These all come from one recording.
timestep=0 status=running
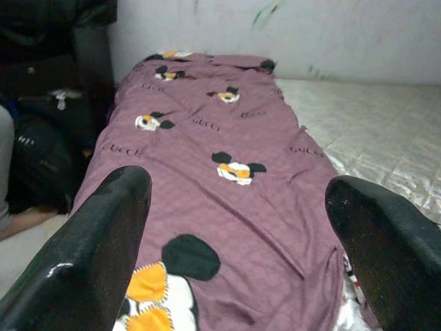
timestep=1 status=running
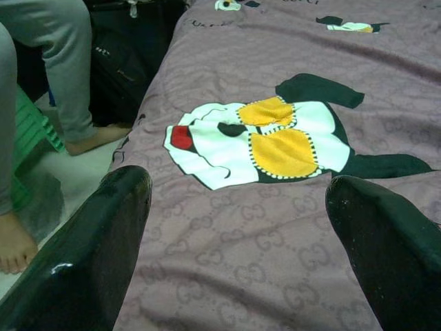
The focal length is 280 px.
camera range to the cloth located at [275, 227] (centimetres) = 17.1
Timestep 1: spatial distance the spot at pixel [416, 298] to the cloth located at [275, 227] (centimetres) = 11.2
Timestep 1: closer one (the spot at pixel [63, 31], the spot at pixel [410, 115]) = spot at pixel [410, 115]
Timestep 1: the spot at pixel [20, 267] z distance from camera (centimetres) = 69.8
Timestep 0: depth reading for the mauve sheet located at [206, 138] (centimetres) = 80.8
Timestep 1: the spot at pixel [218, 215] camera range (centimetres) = 19.5
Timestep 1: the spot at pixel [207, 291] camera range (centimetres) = 15.0
